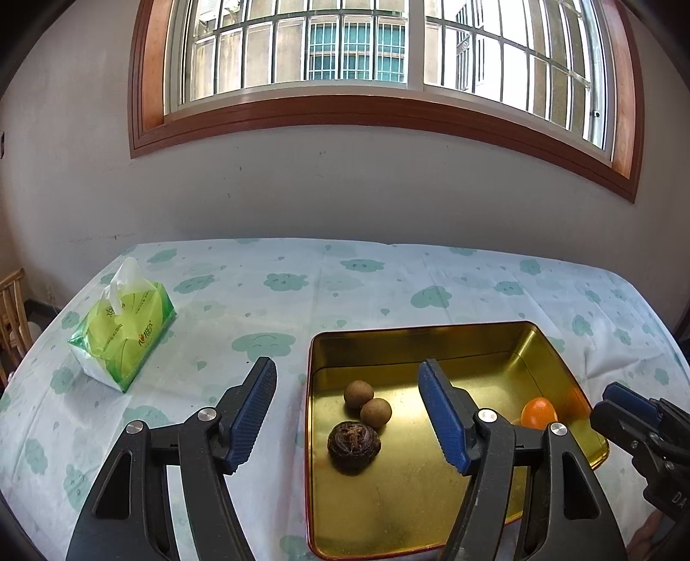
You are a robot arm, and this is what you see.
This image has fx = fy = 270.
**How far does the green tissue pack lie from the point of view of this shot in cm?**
20.4 cm

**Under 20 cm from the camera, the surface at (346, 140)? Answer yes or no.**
no

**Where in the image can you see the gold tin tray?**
(431, 341)

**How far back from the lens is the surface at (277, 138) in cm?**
49.6 cm

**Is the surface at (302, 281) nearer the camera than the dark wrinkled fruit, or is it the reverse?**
the dark wrinkled fruit

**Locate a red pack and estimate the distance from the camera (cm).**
not found

